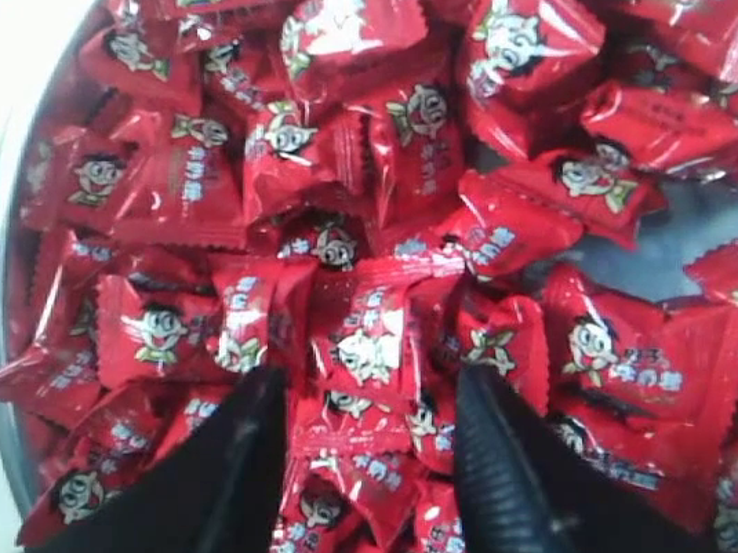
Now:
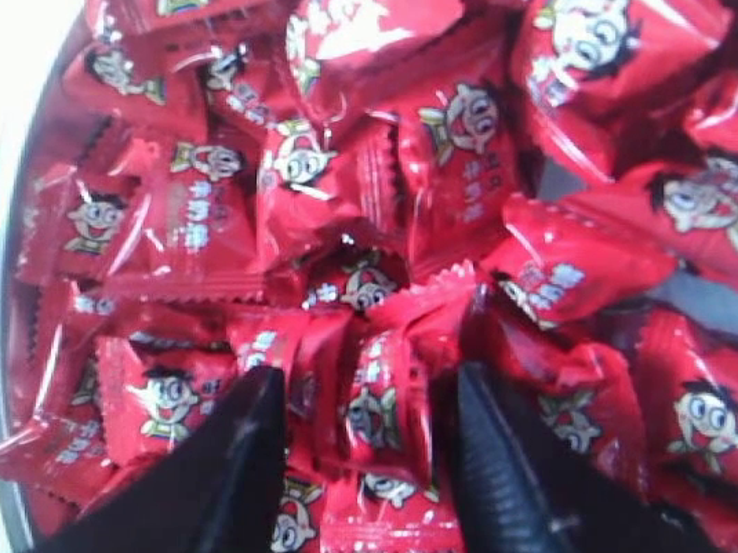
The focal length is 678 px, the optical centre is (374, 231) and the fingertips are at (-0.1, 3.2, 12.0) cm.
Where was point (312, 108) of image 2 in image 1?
[298, 92]
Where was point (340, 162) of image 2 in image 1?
[320, 136]
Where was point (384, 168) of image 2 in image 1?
[355, 144]
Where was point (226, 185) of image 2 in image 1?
[217, 152]
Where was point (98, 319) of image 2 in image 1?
[95, 263]
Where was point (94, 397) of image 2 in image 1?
[89, 330]
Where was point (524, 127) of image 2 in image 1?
[466, 118]
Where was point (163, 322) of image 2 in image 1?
[158, 264]
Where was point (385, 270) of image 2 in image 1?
[349, 230]
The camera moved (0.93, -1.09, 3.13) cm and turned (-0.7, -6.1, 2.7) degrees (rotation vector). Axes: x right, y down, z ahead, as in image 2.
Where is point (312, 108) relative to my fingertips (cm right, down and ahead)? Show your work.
In image 1: (298, 92)
Lens distortion: small
With the camera's turn undone = (298, 92) rotated by (0.7, 6.1, -2.7) degrees = (364, 86)
Disparity in x = 364 - 312 = 52 px
Pixels from centre = 364 - 374 = -10 px
Depth = (focal length * move right - pixels from centre * move ahead) / disparity = (678 * 0.93 - (-10) * 3.13) / 52 = (630.54 - (-31.3)) / 52 = 661.84 / 52 = 12.7 cm
Right of the camera = (x - centre x) * depth / focal length = (312 - 374) * 12.7 / 678 = -1.2 cm
Down from the camera = (y - centre y) * depth / focal length = (108 - 231) * 12.7 / 678 = -2.3 cm
From the fingertips = (right, down, depth) - fingertips = (-1.2, -2.3, 12.7) - (-0.1, 3.2, 12.0) = (-1.1, -5.5, 0.7) cm
Between the fingers? no
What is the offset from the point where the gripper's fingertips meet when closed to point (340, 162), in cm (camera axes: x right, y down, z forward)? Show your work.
In image 1: (320, 136)
Lens distortion: small
With the camera's turn undone = (320, 136) rotated by (0.7, 6.1, -2.7) degrees = (388, 129)
Disparity in x = 388 - 340 = 48 px
Pixels from centre = 388 - 374 = 14 px
Depth = (focal length * move right - pixels from centre * move ahead) / disparity = (678 * 0.93 - 14 * 3.13) / 48 = (630.54 - 43.82) / 48 = 586.72 / 48 = 12.2 cm
Right of the camera = (x - centre x) * depth / focal length = (340 - 374) * 12.2 / 678 = -0.6 cm
Down from the camera = (y - centre y) * depth / focal length = (162 - 231) * 12.2 / 678 = -1.2 cm
From the fingertips = (right, down, depth) - fingertips = (-0.6, -1.2, 12.2) - (-0.1, 3.2, 12.0) = (-0.5, -4.4, 0.2) cm
Between the fingers? no
